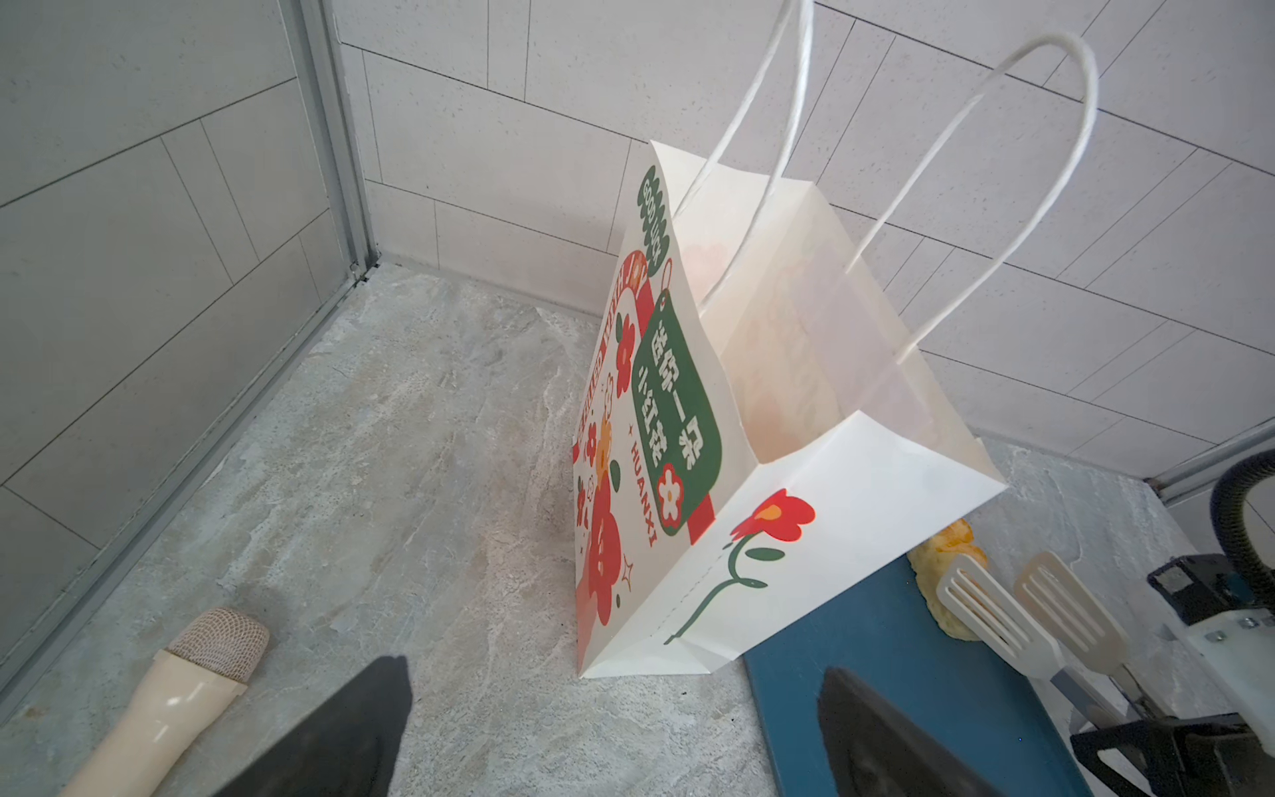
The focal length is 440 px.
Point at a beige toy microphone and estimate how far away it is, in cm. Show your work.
Pixel: (196, 676)
Endpoints: (137, 688), (194, 739)
Size in pixels = √((194 - 137)² + (739 - 688)²) = 76 px
Real size ≈ 4.3 cm
Depth = focal length · real size / size in pixels = 440 · 4.3 / 76 = 24.9 cm
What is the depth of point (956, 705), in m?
0.41
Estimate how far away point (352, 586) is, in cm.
34.4
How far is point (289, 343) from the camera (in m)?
0.50
